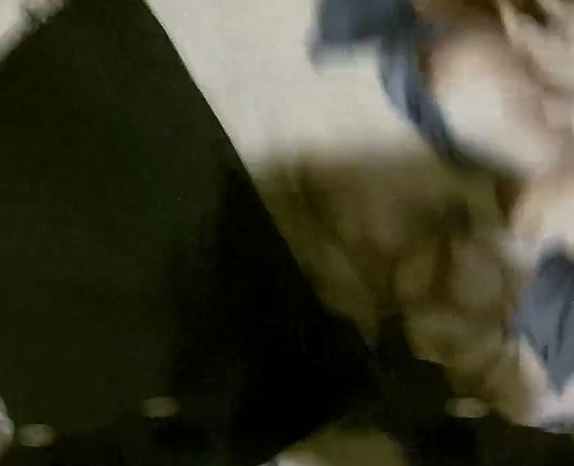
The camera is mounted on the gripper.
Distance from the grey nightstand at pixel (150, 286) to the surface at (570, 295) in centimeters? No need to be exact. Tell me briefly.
I can't tell, because I don't see any grey nightstand.
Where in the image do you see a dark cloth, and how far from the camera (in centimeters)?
(96, 220), 19 centimetres
